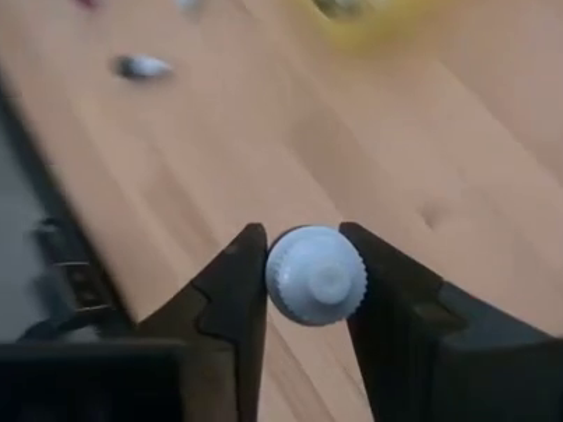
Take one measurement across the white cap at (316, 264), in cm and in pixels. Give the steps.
Actual size ≈ 1.8 cm
Edges: (316, 225), (316, 326)
Size in pixels = 326 - 225 = 101 px
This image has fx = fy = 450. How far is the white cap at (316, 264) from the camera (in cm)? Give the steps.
Depth = focal length * actual size / size in pixels = 450 * 1.8 / 101 = 8.0 cm
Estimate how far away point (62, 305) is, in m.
0.328
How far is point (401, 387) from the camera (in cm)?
7.0
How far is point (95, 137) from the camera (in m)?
0.423
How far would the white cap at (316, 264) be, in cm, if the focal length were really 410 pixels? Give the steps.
Depth = focal length * actual size / size in pixels = 410 * 1.8 / 101 = 7.3 cm
